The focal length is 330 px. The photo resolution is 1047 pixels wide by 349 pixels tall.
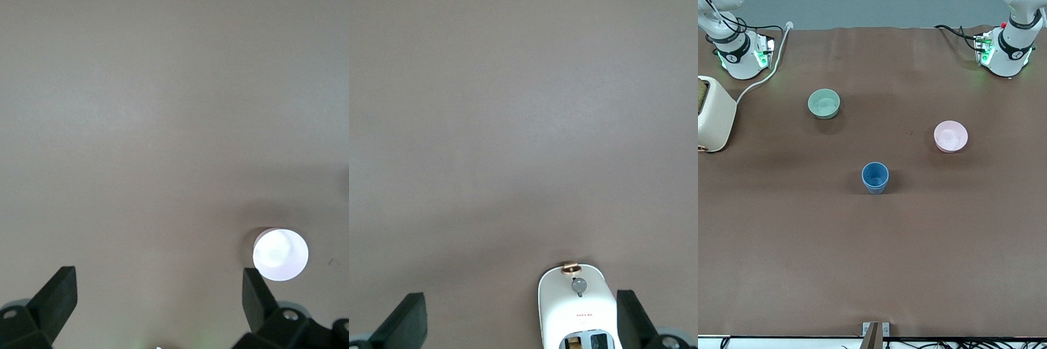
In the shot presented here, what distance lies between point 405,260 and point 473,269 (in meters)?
0.137

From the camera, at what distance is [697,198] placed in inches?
24.70

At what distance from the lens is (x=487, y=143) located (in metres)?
0.632

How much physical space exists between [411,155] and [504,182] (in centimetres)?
18.6

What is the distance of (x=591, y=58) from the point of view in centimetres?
60.9

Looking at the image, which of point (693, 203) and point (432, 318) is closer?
point (693, 203)

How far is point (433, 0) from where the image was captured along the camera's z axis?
24.00 inches

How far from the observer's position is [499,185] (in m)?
0.639

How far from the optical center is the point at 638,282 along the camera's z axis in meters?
0.648

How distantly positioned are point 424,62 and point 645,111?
1.415ft

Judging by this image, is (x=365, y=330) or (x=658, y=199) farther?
(x=365, y=330)

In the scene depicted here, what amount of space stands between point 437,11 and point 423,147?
255mm

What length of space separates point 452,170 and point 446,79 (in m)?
0.173

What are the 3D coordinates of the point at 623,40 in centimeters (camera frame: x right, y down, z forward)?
(18.9, -25.4, 60.4)

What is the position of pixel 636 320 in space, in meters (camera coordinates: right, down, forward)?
(0.042, 0.055, 0.118)

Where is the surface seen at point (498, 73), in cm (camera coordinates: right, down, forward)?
(-4.7, -19.1, 61.8)

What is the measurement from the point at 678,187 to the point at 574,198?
209 millimetres

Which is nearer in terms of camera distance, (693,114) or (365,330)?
(693,114)

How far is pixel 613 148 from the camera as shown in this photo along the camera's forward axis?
2.048 ft

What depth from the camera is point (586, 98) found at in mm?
617

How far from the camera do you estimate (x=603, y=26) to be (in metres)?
0.602
